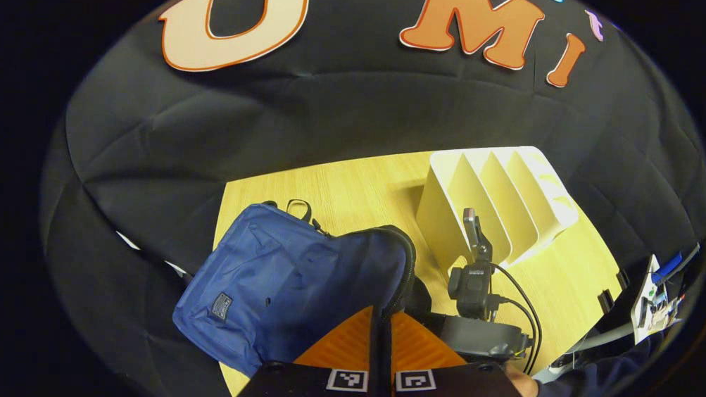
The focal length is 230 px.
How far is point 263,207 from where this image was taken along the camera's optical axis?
0.392 meters

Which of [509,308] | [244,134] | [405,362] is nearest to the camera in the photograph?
[405,362]

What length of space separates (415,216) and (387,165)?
0.206 metres

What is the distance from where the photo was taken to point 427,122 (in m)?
0.559

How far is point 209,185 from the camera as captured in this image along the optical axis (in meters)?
0.554

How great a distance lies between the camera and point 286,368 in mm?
60

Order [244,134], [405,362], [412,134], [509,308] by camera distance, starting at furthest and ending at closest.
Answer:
[412,134]
[244,134]
[509,308]
[405,362]

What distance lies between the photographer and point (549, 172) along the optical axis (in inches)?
15.23

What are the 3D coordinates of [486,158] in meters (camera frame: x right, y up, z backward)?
(0.288, 0.105, -0.424)

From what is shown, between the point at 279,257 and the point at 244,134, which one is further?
the point at 244,134

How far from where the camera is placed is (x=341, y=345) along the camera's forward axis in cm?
8.6

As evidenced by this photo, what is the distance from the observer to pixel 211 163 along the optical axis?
1.651 feet

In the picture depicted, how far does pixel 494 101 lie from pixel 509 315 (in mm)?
633

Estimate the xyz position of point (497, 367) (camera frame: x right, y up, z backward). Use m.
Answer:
(0.055, -0.074, -0.050)

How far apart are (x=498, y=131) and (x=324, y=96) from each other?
0.582 metres

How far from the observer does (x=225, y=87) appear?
0.343 meters

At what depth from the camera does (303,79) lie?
0.383m

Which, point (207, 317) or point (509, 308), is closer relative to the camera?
point (207, 317)

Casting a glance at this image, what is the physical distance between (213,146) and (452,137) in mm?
668

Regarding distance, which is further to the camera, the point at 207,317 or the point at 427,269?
the point at 427,269

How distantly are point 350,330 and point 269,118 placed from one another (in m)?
0.486

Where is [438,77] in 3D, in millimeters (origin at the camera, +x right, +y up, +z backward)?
(187, 320, -422)

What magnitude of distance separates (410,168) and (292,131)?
1.142 ft
